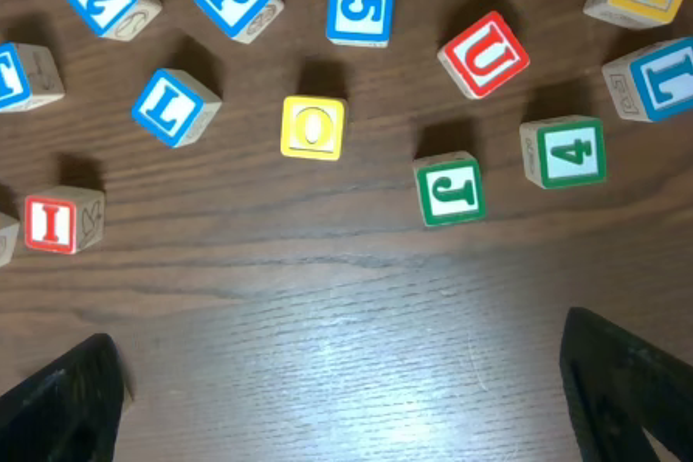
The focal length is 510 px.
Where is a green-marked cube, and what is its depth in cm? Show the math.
Location: (563, 141)
Opposite edges: (559, 119), (568, 186)
Apparent size = sqrt((568 - 559)**2 + (186 - 119)**2) = 68 px
Real size ~ 3.3 cm
Depth = focal length * real size / apparent size = 510 * 3.3 / 68 = 24.8 cm
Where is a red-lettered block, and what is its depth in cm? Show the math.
Location: (482, 58)
Opposite edges: (454, 78), (513, 36)
Apparent size = sqrt((513 - 454)**2 + (78 - 36)**2) = 72 px
Real size ~ 3.3 cm
Depth = focal length * real size / apparent size = 510 * 3.3 / 72 = 23.4 cm
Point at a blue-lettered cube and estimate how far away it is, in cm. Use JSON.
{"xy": [11, 72], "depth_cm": 26.3}
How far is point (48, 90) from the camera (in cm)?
27.8
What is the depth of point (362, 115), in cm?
27.6
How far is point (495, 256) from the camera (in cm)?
28.1
